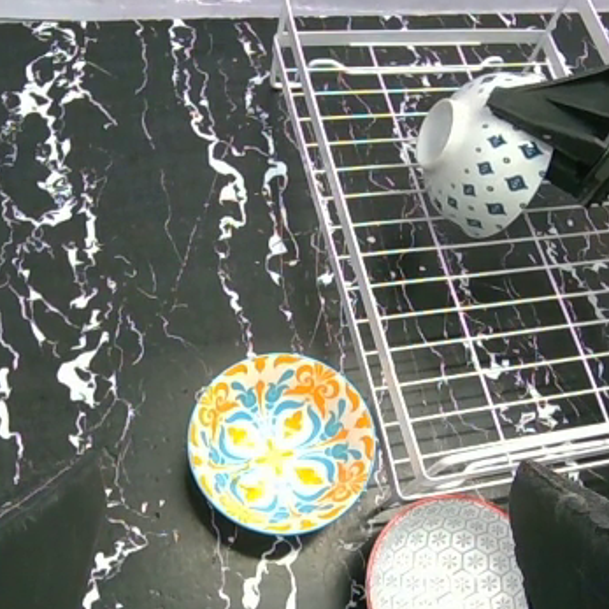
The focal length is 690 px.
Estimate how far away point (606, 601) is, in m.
0.103
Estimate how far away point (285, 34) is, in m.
0.583
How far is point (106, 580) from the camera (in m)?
0.443
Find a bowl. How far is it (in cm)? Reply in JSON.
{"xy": [480, 157], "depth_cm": 44.4}
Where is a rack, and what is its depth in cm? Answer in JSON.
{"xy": [553, 341], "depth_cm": 56.5}
